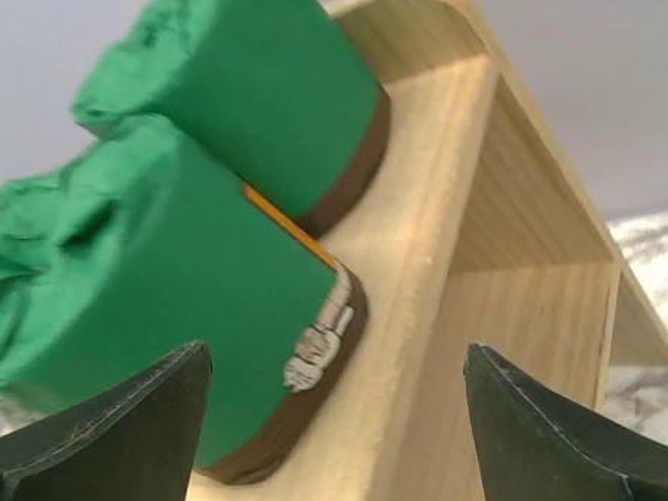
From the lens, pixel x=378, y=240 is about two hundred seventy-three millimetres away.
Of pixel x=196, y=487 and pixel x=103, y=30, the camera is closer to pixel x=196, y=487.
The direct distance between pixel x=611, y=226 and pixel x=103, y=30 works out to five hundred eighty-four millimetres.
Looking at pixel x=611, y=226 and pixel x=553, y=232, the camera sits closer to pixel x=553, y=232.
Measured from the camera, pixel x=611, y=246 is four hundred nineteen millimetres away.
